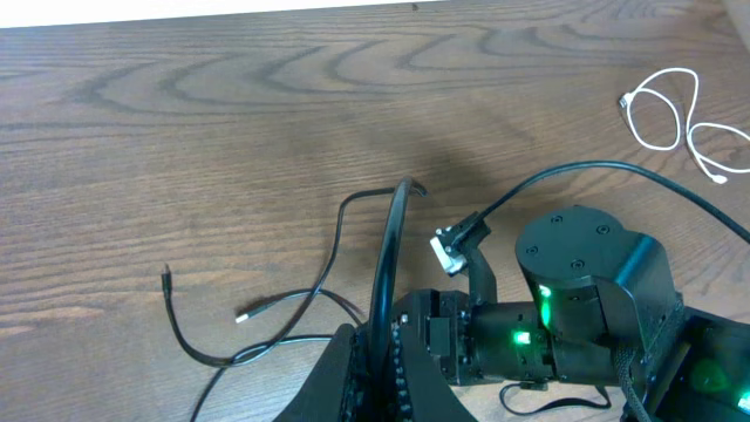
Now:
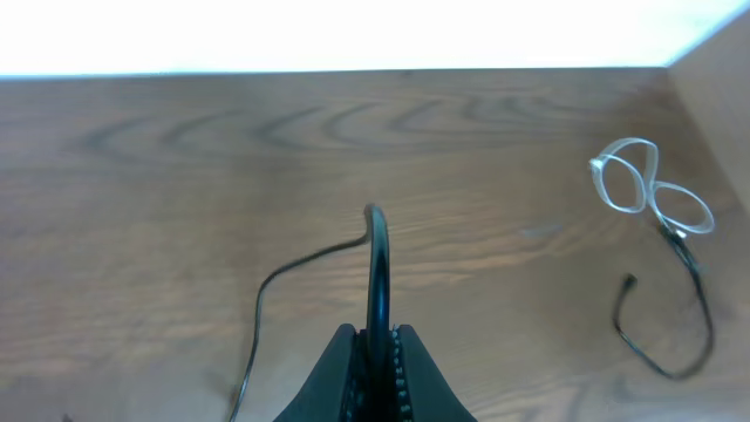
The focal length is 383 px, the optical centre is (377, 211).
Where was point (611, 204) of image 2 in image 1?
[641, 142]
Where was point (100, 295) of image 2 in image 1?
[107, 247]
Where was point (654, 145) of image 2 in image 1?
[694, 75]
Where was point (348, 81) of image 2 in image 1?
[351, 17]
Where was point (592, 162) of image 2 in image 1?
[624, 97]
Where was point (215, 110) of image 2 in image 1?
[211, 55]
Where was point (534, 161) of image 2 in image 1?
[558, 96]
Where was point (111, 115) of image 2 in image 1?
[105, 64]
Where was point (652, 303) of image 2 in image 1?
[686, 244]
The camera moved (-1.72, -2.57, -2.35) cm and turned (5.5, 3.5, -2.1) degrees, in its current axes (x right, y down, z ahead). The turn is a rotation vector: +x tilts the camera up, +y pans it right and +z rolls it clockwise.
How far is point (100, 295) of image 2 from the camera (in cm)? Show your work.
Same point in image 1: (107, 247)
Lens distortion: small
With the camera's turn undone = (107, 247) rotated by (-5.5, -3.5, 2.1) degrees = (65, 276)
Shift in x = 65 - 100 = -35 px
Pixels from centre = 65 - 377 = -312 px
Depth = (focal length · move right - pixels from centre · move ahead) / shift = (383 · (-1.72) - (-312) · (-2.35)) / (-35) = (-658.76 - 733.2) / (-35) = -1391.96 / (-35) = 39.8 cm
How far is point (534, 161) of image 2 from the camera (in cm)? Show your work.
Same point in image 1: (558, 96)
Lens distortion: small
With the camera's turn undone = (558, 96) rotated by (-5.5, -3.5, 2.1) degrees = (530, 143)
Shift in y = 143 - 161 = -18 px
Pixels from centre = 143 - 211 = -68 px
Depth = (focal length · move down - pixels from centre · move ahead) / shift = (383 · (-2.57) - (-68) · (-2.35)) / (-18) = (-984.31 - 159.8) / (-18) = -1144.11 / (-18) = 63.6 cm
